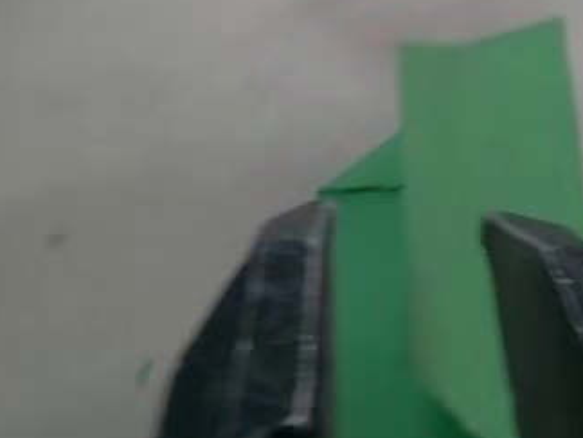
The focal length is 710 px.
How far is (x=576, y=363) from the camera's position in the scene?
0.067 meters

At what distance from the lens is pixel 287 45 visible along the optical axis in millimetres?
234

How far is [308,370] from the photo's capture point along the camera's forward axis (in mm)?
65

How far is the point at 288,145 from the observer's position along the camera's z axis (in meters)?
0.208

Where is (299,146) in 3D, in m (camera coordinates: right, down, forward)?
(0.003, -0.021, 0.206)

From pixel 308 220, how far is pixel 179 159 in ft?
0.421

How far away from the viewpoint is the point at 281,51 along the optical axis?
23.3 cm

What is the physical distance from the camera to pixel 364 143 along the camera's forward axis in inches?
7.95

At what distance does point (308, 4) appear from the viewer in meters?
0.244

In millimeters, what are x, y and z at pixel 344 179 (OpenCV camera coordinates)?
(15, -11, 195)

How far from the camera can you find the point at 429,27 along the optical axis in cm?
22.6

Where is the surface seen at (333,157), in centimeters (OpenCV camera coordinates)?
(1.2, -1.8, 20.1)

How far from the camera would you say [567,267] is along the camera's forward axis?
0.075 meters
